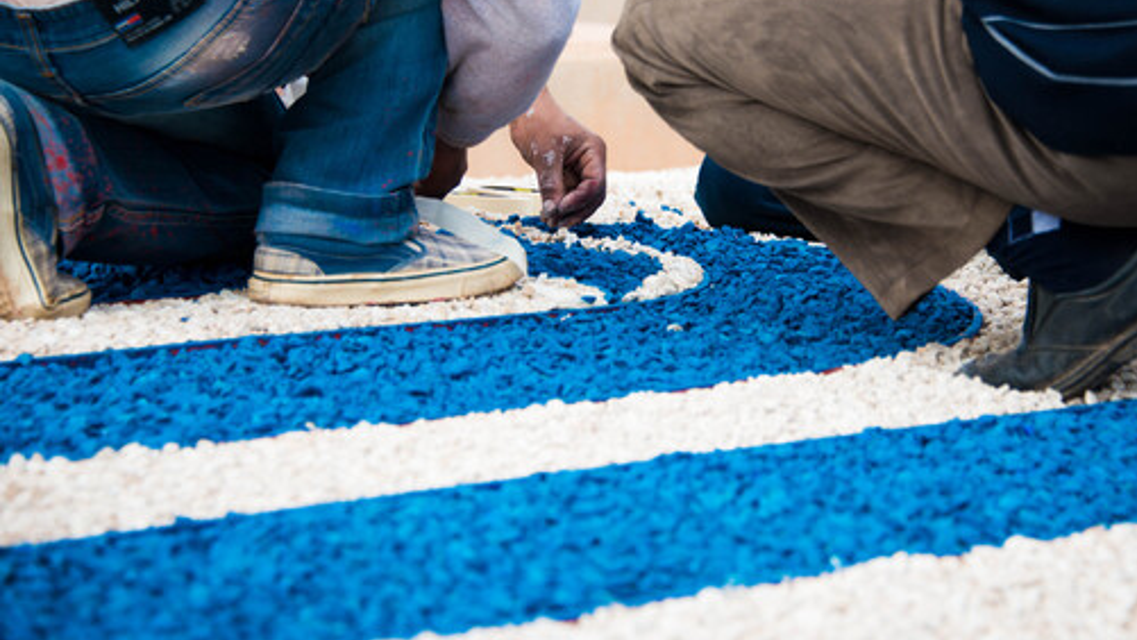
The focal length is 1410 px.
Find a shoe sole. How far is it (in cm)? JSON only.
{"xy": [384, 287], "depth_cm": 158.2}
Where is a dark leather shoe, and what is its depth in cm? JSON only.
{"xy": [1108, 318], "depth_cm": 128.9}
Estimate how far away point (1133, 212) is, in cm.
125.9
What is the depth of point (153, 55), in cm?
141.0
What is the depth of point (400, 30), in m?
1.589
